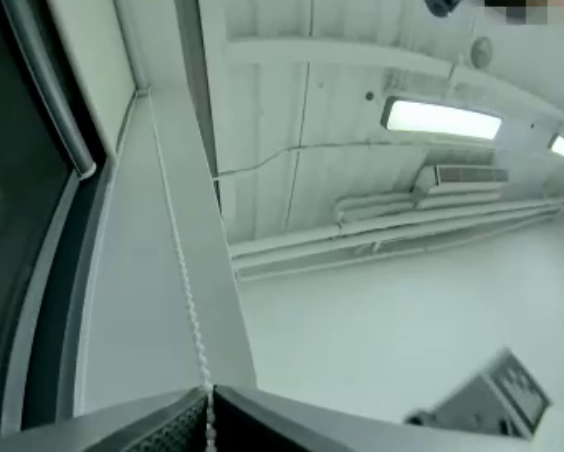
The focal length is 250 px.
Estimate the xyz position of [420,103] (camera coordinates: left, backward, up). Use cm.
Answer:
(-85.6, -146.1, 74.1)

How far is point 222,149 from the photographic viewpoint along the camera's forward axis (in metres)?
1.41

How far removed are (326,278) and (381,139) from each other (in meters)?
1.25

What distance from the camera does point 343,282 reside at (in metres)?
2.30

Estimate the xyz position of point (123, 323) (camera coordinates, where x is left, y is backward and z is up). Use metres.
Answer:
(0.211, -0.273, -0.130)

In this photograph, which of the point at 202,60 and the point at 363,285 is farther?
the point at 363,285

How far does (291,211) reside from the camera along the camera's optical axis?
2283 mm

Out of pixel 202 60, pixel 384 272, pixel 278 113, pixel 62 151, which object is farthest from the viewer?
pixel 384 272

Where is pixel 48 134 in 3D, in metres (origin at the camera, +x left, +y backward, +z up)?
(0.391, -0.312, 0.183)

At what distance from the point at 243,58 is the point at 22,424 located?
1.42 m

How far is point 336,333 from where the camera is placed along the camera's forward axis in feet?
6.56

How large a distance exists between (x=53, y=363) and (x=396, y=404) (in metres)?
2.27

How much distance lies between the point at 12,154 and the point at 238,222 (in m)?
1.97

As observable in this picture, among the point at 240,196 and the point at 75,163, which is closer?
the point at 75,163

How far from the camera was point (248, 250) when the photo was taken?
1777 millimetres

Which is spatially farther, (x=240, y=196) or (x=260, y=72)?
(x=240, y=196)

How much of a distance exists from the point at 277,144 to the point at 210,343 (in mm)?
1654

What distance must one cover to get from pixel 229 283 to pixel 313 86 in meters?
1.57

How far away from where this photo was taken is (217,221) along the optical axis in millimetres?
422

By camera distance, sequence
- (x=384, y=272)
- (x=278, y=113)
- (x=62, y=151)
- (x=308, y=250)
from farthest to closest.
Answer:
1. (x=384, y=272)
2. (x=308, y=250)
3. (x=278, y=113)
4. (x=62, y=151)

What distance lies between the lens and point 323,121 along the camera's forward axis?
1753 millimetres

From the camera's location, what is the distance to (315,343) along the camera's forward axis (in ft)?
6.30

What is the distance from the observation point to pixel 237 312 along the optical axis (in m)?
0.31
